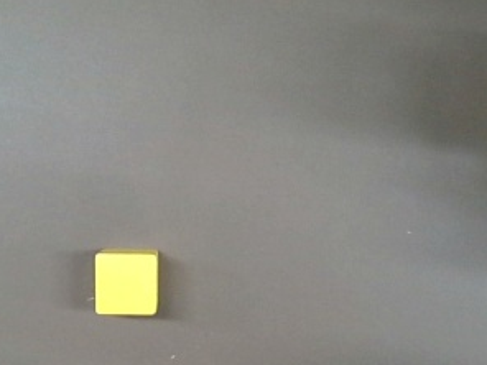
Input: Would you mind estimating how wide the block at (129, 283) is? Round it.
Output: 2 inches
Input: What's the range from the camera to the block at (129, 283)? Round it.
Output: 21 inches
